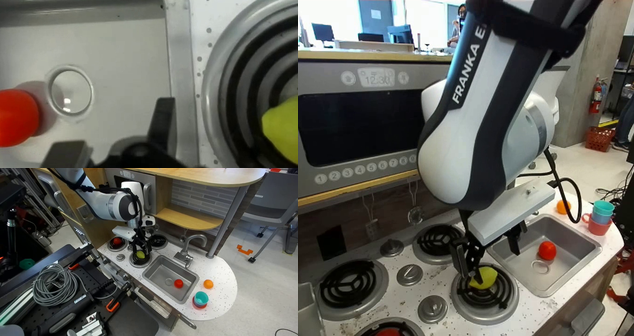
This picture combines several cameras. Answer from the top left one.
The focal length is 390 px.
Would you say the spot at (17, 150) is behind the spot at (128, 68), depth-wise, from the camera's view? yes
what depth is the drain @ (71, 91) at That's 34.4 cm.
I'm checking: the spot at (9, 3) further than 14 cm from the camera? yes
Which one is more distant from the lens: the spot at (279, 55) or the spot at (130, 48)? The spot at (130, 48) sits farther back.
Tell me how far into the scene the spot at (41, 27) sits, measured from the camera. About 34.3 cm.
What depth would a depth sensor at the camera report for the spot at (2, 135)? Looks like 33.5 cm.
